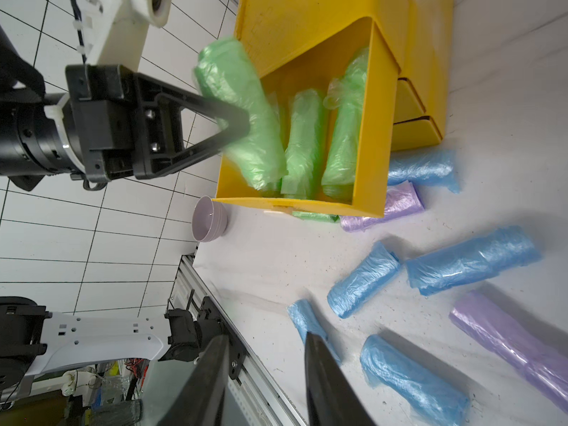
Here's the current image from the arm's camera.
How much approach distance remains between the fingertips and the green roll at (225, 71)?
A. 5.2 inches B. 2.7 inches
A
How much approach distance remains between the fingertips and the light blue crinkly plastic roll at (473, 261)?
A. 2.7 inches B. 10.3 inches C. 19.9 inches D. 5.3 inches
D
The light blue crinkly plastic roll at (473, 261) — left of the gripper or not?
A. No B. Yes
A
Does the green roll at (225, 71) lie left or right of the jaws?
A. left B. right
A
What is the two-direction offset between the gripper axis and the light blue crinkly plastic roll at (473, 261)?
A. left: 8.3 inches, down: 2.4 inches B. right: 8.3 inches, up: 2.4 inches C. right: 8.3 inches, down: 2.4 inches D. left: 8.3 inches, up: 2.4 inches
C
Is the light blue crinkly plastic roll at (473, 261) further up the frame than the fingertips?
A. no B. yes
B
